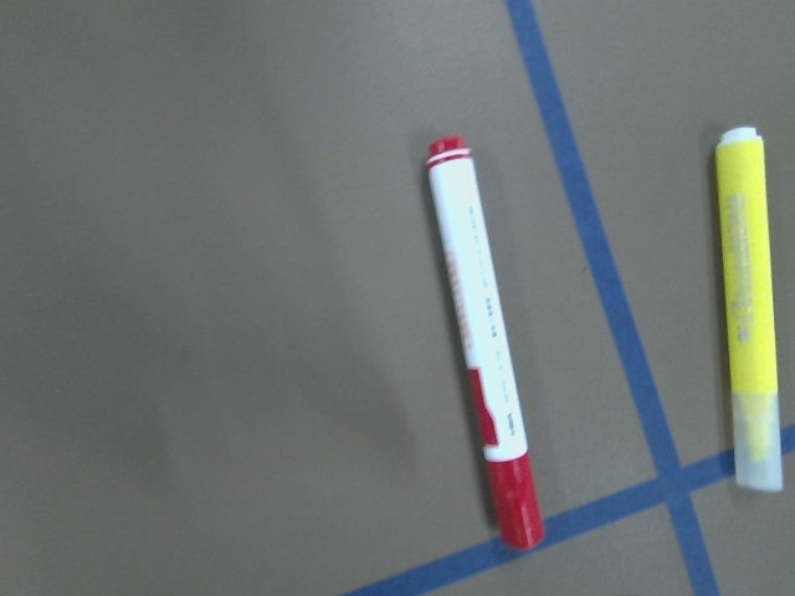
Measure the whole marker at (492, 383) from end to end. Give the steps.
Real size: about 14.4 cm
Opposite edges: (445, 137), (524, 548)
Size in the image = sqrt((524 - 445)^2 + (548 - 137)^2) = 419 px
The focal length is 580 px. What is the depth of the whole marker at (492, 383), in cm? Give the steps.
Distance = focal length * real size / size in the image = 580 * 14.4 / 419 = 19.9 cm
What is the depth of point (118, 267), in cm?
19.4
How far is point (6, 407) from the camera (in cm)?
19.1
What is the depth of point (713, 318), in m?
0.214
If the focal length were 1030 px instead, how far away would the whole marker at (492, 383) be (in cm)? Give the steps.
Distance = focal length * real size / size in the image = 1030 * 14.4 / 419 = 35.4 cm
